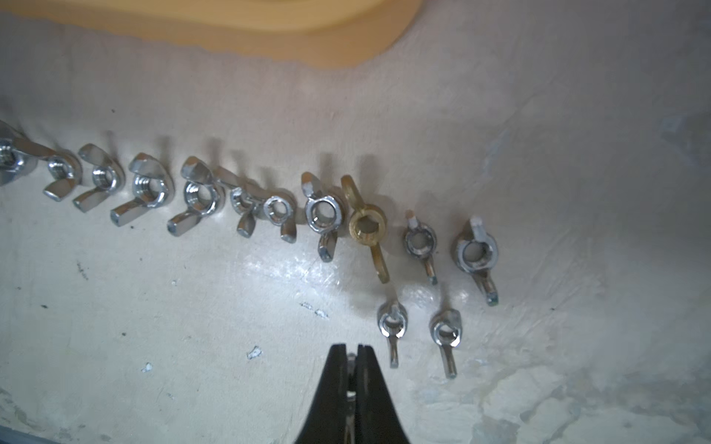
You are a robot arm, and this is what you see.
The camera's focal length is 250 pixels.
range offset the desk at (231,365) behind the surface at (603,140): 51 mm
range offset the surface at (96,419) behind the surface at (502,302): 55 mm
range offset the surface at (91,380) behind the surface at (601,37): 76 mm
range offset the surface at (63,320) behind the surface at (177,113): 38 mm
